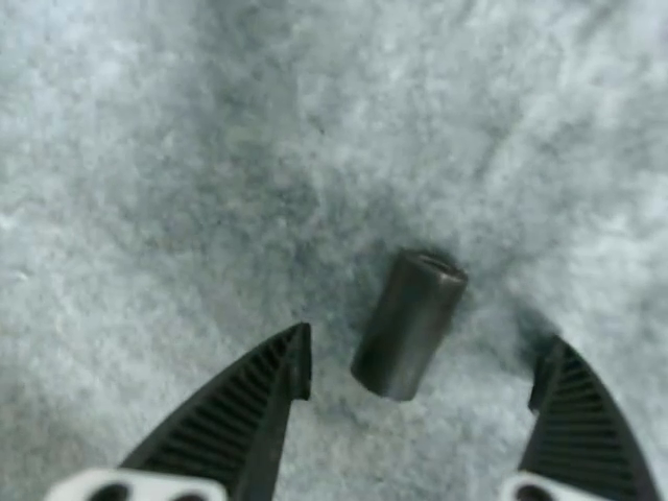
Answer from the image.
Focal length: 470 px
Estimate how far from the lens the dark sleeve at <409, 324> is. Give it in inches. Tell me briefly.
About 4.3 inches from the camera.
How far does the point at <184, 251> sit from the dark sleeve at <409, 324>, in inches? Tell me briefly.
About 2.8 inches, straight-line.
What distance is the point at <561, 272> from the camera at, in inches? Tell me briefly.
Maybe 4.4 inches.
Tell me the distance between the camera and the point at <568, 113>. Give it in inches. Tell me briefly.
Roughly 4.2 inches.
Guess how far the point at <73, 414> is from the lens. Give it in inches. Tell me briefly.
Close to 6.2 inches.
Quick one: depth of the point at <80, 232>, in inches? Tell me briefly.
The point at <80, 232> sits about 5.8 inches away.
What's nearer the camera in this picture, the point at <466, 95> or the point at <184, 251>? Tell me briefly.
The closer one is the point at <466, 95>.
